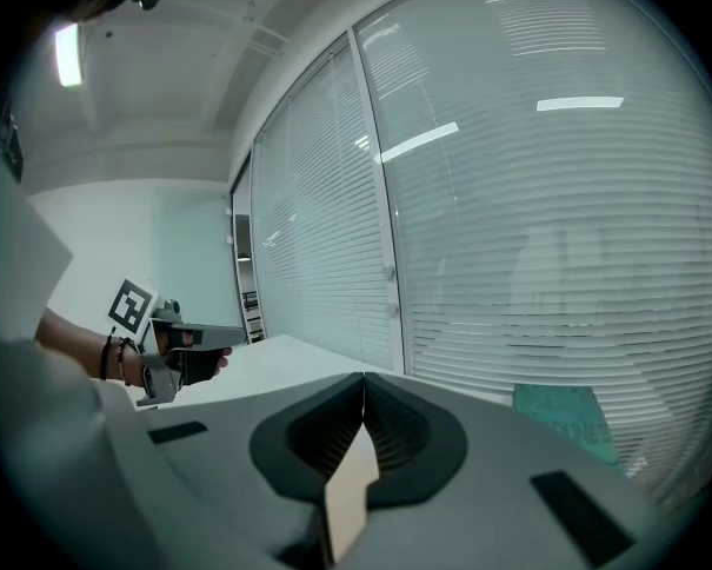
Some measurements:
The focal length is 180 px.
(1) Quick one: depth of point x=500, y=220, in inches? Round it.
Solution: 11 in
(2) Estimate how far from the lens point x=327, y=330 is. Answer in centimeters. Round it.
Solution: 69 cm
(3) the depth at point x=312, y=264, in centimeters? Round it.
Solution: 71 cm
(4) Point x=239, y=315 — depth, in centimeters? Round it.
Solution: 185 cm
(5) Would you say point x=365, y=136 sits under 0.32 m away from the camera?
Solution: no
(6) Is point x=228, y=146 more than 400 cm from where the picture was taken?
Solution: no
